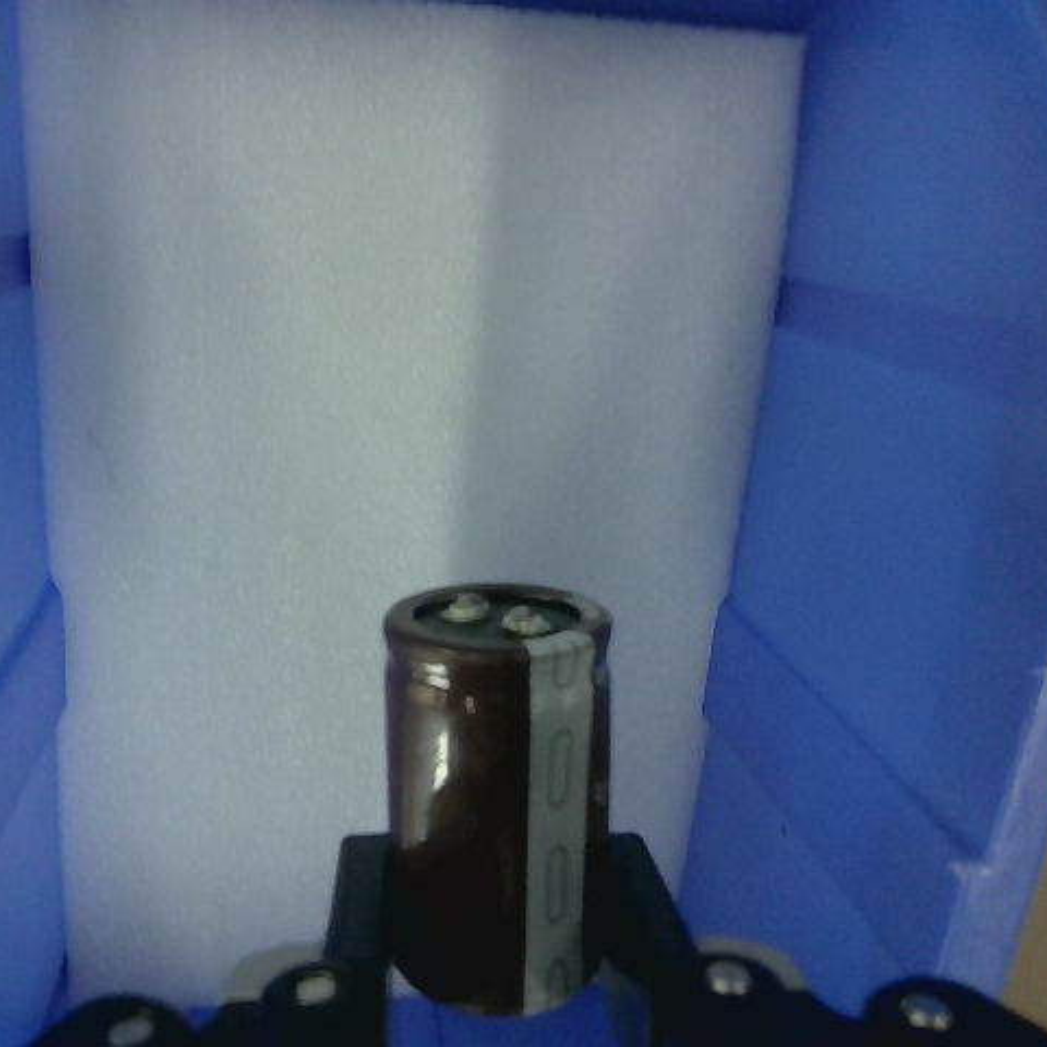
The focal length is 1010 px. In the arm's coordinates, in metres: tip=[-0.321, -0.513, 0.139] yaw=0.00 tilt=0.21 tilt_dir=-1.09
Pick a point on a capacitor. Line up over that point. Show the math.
Capacitor: pixel (494, 666)
Where the gripper would land: (491, 895)
Gap right in the picture ≈ -0.003 m
Gap up in the picture ≈ 0.048 m
Picture right, in the arm's axes = (cos(yaw), sin(yaw)) = (cos(0.00), sin(0.00)) = (1.000, 0.000)
Picture up, in the arm's axes = (-sin(yaw), cos(yaw)) = (0.000, 1.000)
Move = gap right × picture right + gap up × picture up = -0.003 × (1.000, 0.000) + 0.048 × (0.000, 1.000) = (-0.003, 0.048) m
Target = tip + move = (-0.321, -0.513) + (-0.003, 0.048) = (-0.324, -0.465) m
Length of the move = √((-0.003)² + 0.048²) = 0.048 m
Already lined up (within 0.02 m)? 0.048 ≥ 0.02, so no
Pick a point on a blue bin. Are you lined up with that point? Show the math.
Blue bin: pixel (912, 631)
Where the gripper would land: (491, 895)
Gap right in the picture ≈ 0.083 m
Gap up in the picture ≈ 0.029 m
Picture right, in the arm's axes = (cos(yaw), sin(yaw)) = (cos(0.00), sin(0.00)) = (1.000, 0.000)
Picture up, in the arm's axes = (-sin(yaw), cos(yaw)) = (0.000, 1.000)
Move = gap right × picture right + gap up × picture up = 0.083 × (1.000, 0.000) + 0.029 × (0.000, 1.000) = (0.083, 0.029) m
Target = tip + move = (-0.321, -0.513) + (0.083, 0.029) = (-0.238, -0.484) m
Length of the move = √(0.083² + 0.029²) = 0.088 m
Lined up (within 0.02 m)? 0.088 ≥ 0.02, so no
